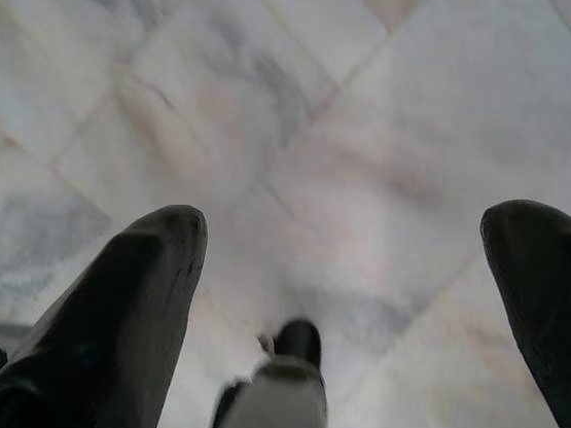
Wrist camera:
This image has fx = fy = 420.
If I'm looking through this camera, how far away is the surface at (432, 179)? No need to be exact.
63 cm.
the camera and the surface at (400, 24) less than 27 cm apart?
Nope.
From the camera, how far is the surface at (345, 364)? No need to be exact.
64 cm.
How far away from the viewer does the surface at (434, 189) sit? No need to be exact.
63 cm.
